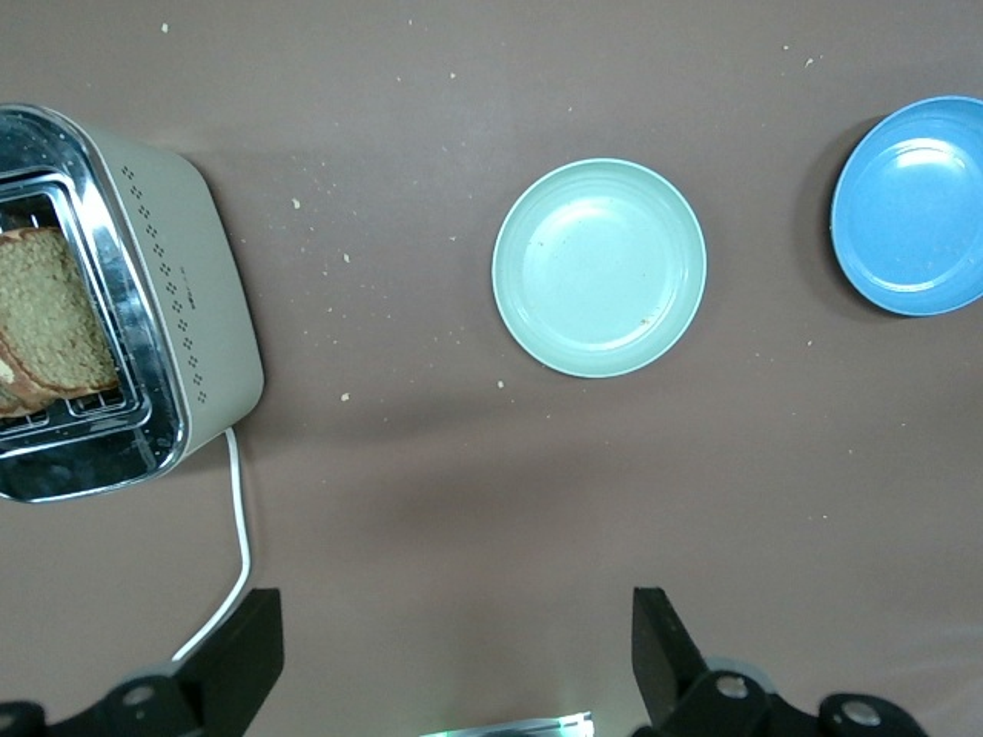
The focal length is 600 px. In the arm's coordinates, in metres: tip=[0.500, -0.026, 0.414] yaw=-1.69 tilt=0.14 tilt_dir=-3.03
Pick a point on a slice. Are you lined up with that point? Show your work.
Slice: pixel (56, 356)
Going straight down, the gripper lands at: (470, 341)
Gap right in the image ~ -0.253 m
Gap up in the image ~ 0.032 m (as if seen from straight overhead; perspective puts the point's pixel below the landing spot)
Image right, in the arm's axes = (cos(yaw), sin(yaw)) = (cos(-1.69), sin(-1.69)) = (-0.119, -0.993)
Image up, in the arm's axes = (-sin(yaw), cos(yaw)) = (0.993, -0.119)
Move = gap right * image right + gap up * image up = -0.253 * (-0.119, -0.993) + 0.032 * (0.993, -0.119) = (0.062, 0.247) m
Goal = tip + move = (0.500, -0.026) + (0.062, 0.247) = (0.562, 0.221) m
Distance to move = sqrt(0.062**2 + 0.247**2) = 0.255 m
Lined up (within 0.02 m)? 0.255 >= 0.02, so no
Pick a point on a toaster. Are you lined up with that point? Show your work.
Toaster: pixel (134, 214)
Going straight down, the gripper lands at: (470, 341)
Gap right in the image ~ -0.215 m
Gap up in the image ~ 0.118 m
Image right, in the arm's axes = (cos(yaw), sin(yaw)) = (cos(-1.69), sin(-1.69)) = (-0.119, -0.993)
Image up, in the arm's axes = (-sin(yaw), cos(yaw)) = (0.993, -0.119)
Move = gap right * image right + gap up * image up = -0.215 * (-0.119, -0.993) + 0.118 * (0.993, -0.119) = (0.143, 0.199) m
Goal = tip + move = (0.500, -0.026) + (0.143, 0.199) = (0.643, 0.173) m
Distance to move = sqrt(0.143**2 + 0.199**2) = 0.245 m
Lined up (within 0.02 m)? 0.245 >= 0.02, so no
